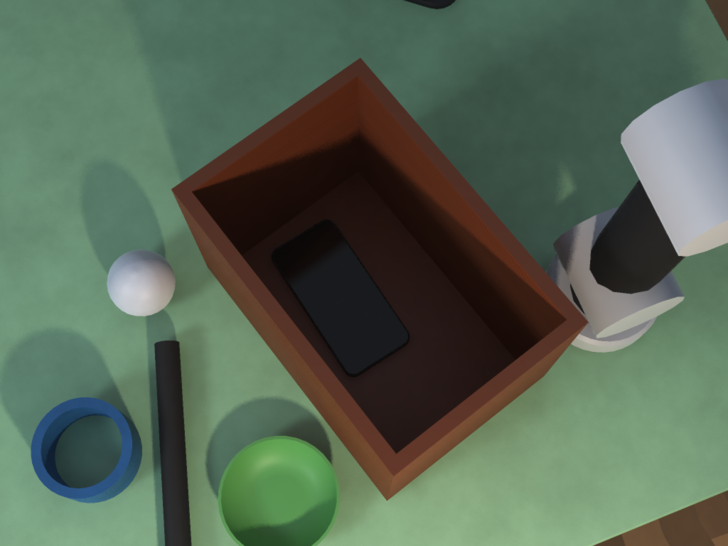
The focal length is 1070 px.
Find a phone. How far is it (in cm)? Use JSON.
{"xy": [340, 298], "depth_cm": 107.9}
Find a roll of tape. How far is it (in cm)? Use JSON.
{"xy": [52, 434], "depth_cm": 102.5}
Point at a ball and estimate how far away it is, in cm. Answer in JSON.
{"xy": [141, 282], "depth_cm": 102.7}
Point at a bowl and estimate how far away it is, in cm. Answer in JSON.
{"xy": [279, 494], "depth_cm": 102.9}
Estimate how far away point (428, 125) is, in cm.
114.7
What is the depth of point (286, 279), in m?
1.085
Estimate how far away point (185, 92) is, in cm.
115.8
